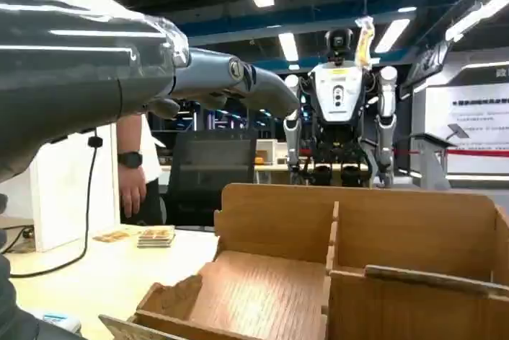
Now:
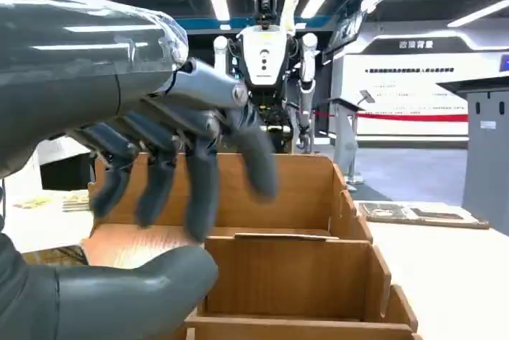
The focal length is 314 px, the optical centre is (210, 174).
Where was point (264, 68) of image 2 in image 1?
[338, 104]
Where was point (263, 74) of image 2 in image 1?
[337, 110]
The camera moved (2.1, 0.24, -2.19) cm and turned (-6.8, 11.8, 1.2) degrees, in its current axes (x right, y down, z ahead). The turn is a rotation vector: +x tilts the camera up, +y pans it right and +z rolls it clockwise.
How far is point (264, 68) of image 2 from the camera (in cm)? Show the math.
In image 1: (338, 104)
Lens distortion: small
Without the rotation = (338, 104) rotated by (6.8, -11.8, -1.2) degrees = (269, 67)
Shift in x = 269 - 264 = 5 px, too small to triangulate
Depth ≈ 173.4 cm
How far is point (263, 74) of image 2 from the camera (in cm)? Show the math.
In image 1: (337, 110)
Lens distortion: small
Without the rotation = (337, 110) rotated by (6.8, -11.8, -1.2) degrees = (268, 73)
Shift in x = 268 - 263 = 5 px, too small to triangulate
Depth ≈ 173.6 cm
